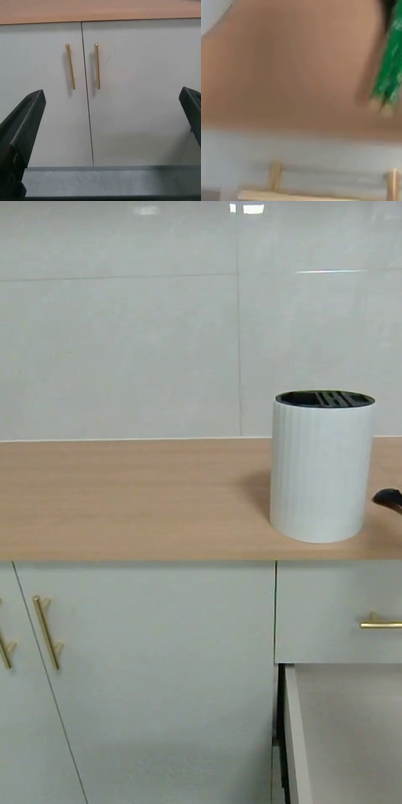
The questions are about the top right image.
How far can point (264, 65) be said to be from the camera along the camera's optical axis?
25.2 cm

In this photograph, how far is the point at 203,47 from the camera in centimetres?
25.9

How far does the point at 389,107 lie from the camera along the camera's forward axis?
23.8cm

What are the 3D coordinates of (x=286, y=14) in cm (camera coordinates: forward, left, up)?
(26.4, 0.9, 4.9)

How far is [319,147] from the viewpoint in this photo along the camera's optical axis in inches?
9.46

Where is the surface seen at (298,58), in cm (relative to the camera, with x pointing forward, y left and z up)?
(25.2, 0.1, 2.3)

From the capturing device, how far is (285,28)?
0.26 m

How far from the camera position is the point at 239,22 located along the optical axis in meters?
0.26

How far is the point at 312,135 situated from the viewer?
0.23 metres

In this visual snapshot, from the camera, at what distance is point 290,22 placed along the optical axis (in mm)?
262

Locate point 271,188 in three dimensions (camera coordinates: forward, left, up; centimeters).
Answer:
(33.5, 2.3, -6.7)

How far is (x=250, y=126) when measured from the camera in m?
0.24
